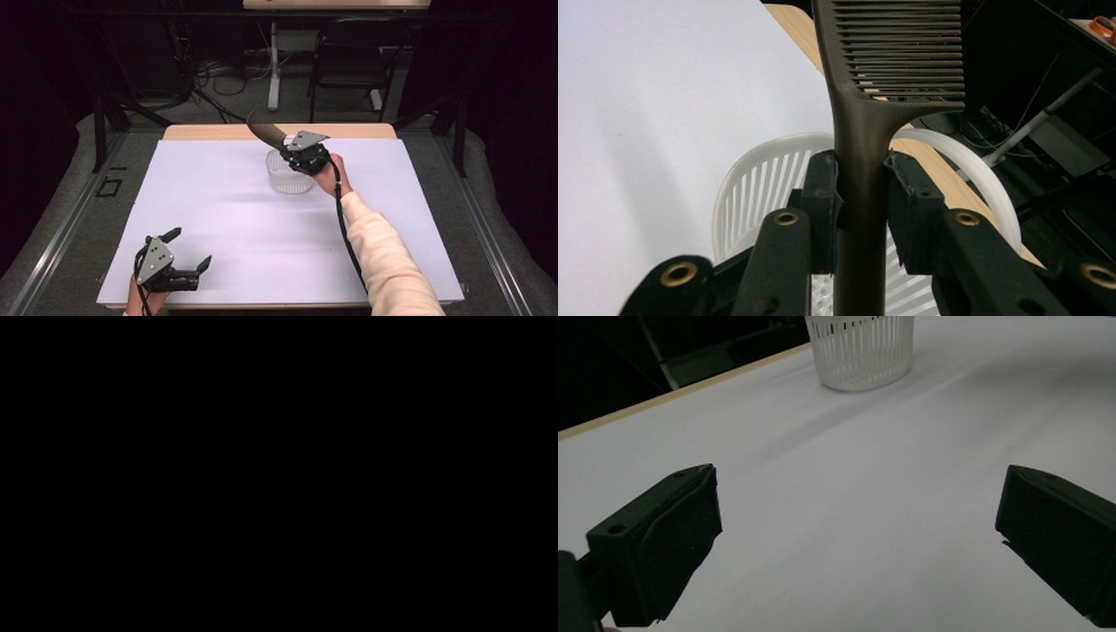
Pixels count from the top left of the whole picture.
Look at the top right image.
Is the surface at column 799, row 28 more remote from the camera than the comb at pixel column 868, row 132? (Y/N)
Y
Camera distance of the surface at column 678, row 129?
24.4 centimeters
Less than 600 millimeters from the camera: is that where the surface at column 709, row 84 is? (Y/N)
Y
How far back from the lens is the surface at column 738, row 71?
31.8 centimeters
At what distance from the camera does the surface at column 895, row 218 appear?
8.7 centimeters
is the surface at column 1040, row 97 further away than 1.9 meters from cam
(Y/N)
N
